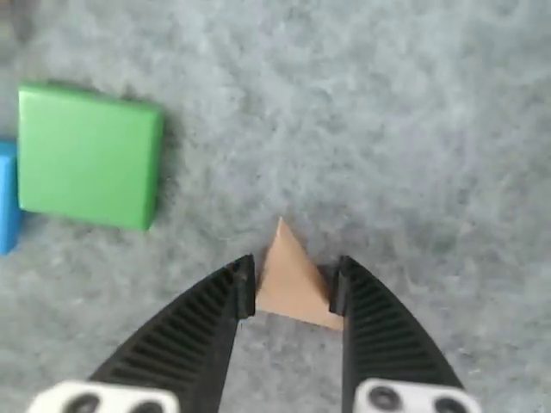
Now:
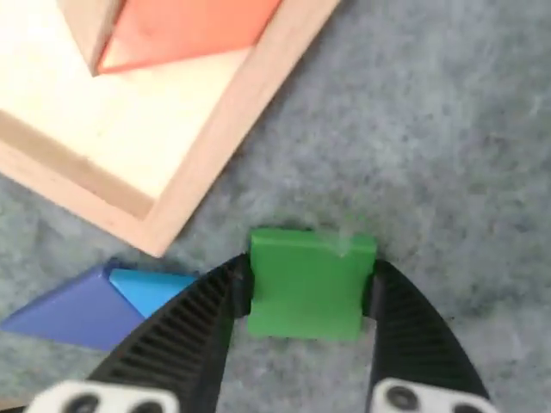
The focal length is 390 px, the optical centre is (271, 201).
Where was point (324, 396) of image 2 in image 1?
[123, 310]
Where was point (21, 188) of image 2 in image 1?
out of view
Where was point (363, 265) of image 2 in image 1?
[147, 139]
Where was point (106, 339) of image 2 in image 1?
out of view
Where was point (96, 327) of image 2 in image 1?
out of view
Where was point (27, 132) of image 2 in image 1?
out of view
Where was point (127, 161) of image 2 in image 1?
out of view
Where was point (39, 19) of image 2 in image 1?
out of view
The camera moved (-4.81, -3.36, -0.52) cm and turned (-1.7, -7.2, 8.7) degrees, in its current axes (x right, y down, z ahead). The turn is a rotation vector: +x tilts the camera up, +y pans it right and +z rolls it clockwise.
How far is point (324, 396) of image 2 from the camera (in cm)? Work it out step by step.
Match in image 1: (123, 310)
Lens distortion: small
With the camera's turn undone = (123, 310) rotated by (1.7, 7.2, -8.7) degrees = (194, 311)
Shift in x = 194 - 324 = -130 px
Pixels from centre = 194 - 271 = -77 px
Depth = (focal length * move right - pixels from centre * move ahead) / shift = (390 * (-4.81) - (-77) * (-0.52)) / (-130) = (-1875.9 - 40.04) / (-130) = -1915.94 / (-130) = 14.7 cm
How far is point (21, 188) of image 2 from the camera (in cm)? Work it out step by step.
Match in image 1: out of view, so can't triangulate
Depth by eye: about 11.3 cm
